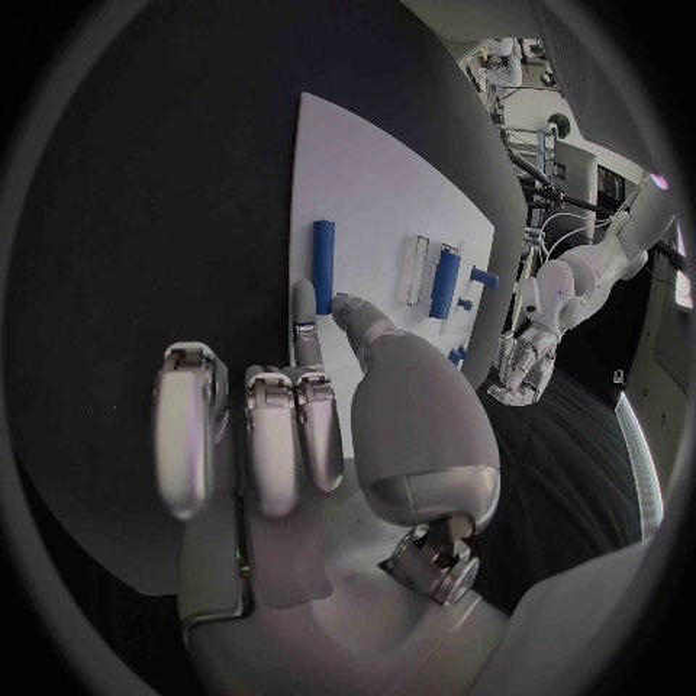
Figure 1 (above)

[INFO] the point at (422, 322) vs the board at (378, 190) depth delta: 9.4 cm
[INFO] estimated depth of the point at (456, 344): 31.2 cm
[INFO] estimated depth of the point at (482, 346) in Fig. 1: 45.5 cm
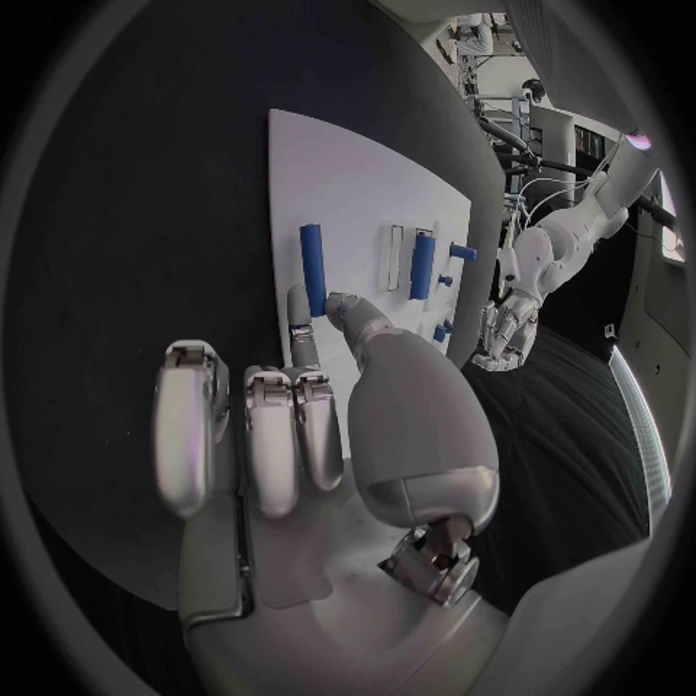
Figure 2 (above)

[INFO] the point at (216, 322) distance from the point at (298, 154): 11.0 cm
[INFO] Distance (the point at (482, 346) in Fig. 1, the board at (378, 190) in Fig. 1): 48.6 cm
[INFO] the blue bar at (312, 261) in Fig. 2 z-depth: 12.9 cm
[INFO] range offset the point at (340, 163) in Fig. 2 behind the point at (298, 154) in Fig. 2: 2.2 cm
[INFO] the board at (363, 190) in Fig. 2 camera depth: 15.4 cm
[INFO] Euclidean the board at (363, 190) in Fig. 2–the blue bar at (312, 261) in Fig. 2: 8.1 cm
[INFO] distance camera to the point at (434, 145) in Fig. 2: 19.4 cm
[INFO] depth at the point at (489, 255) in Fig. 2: 48.1 cm
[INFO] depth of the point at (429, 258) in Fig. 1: 17.9 cm
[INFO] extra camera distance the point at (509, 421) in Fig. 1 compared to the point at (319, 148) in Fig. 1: 78.9 cm
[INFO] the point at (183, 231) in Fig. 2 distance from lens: 8.5 cm
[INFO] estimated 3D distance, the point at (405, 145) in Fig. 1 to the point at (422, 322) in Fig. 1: 16.0 cm
